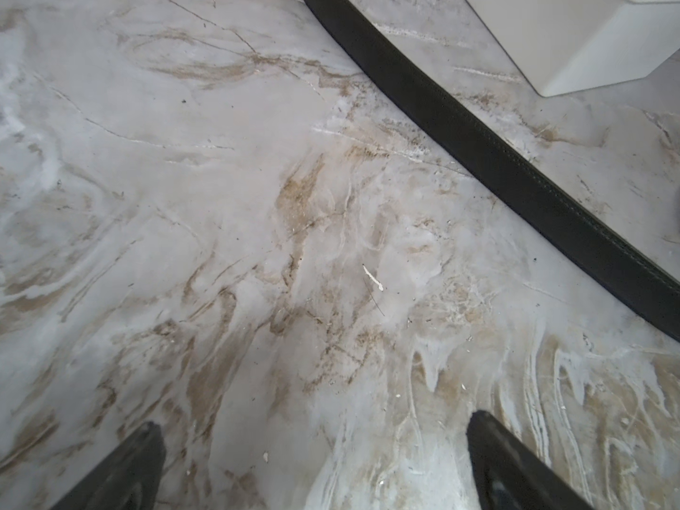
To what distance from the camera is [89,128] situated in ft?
0.619

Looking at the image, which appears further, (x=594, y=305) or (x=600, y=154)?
(x=600, y=154)

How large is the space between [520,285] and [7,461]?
28.6cm

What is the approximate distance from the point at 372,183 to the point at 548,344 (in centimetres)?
14.4

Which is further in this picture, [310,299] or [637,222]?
[637,222]

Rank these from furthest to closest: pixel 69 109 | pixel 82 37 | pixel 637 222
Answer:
pixel 637 222 > pixel 82 37 > pixel 69 109

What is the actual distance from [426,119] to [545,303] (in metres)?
0.145

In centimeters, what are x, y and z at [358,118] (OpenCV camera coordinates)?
(1.2, -9.8, 24.9)

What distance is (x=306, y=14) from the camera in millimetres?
284

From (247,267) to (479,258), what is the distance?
15.2 centimetres

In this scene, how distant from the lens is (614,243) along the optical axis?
219 millimetres

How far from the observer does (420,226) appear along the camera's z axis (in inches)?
8.80

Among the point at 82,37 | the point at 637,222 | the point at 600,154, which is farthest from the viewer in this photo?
the point at 600,154

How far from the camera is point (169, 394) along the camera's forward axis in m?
0.147

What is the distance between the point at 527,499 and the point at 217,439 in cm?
12.6

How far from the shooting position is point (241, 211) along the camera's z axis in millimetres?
194

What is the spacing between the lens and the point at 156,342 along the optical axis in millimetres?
154

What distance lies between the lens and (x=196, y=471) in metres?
0.139

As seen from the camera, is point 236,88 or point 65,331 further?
point 236,88

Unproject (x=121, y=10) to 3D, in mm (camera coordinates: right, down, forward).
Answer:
(-174, -181, 234)

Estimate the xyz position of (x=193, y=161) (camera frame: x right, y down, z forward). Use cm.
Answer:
(-9.7, -5.7, 19.9)

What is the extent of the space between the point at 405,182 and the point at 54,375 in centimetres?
23.0

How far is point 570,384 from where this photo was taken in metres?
0.205
